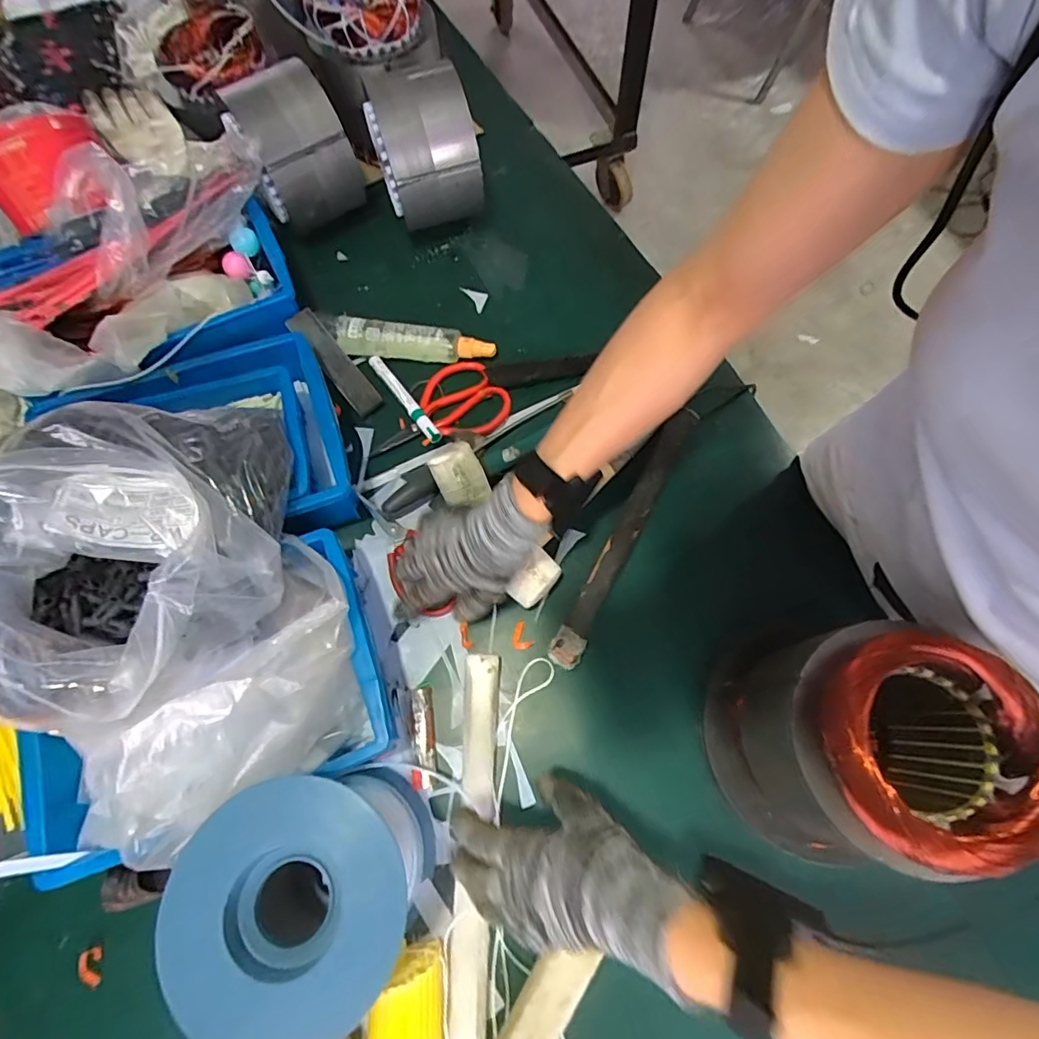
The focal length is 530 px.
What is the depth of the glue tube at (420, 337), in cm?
62.1
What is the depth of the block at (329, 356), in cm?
59.3
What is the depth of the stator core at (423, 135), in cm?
65.5
